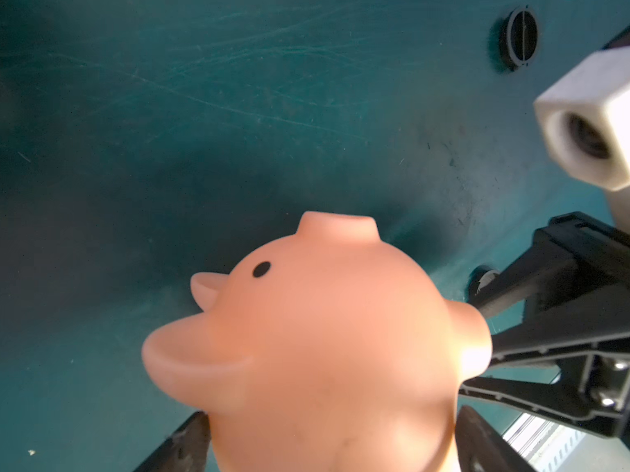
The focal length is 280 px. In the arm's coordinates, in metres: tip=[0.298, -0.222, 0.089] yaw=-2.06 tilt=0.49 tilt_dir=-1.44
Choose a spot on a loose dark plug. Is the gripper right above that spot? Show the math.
Loose dark plug: pixel (519, 36)
Spot straight below the gripper: (331, 402)
Gap right in the picture ≈ 0.172 m
Gap up in the picture ≈ 0.165 m
Picture right, in the arm's axes = (cos(yaw), sin(yaw)) = (cos(-2.06), sin(-2.06)) = (-0.470, -0.883)
Picture up, in the arm's axes = (-sin(yaw), cos(yaw)) = (0.883, -0.470)
Move = gap right * picture right + gap up * picture up = 0.172 * (-0.470, -0.883) + 0.165 * (0.883, -0.470) = (0.065, -0.229) m
Goal = tip + move = (0.298, -0.222) + (0.065, -0.229) = (0.363, -0.451) m
Length of the move = sqrt(0.065^2 + (-0.229)^2) = 0.238 m
Lined up (within 0.02 m)? 0.238 >= 0.02, so no
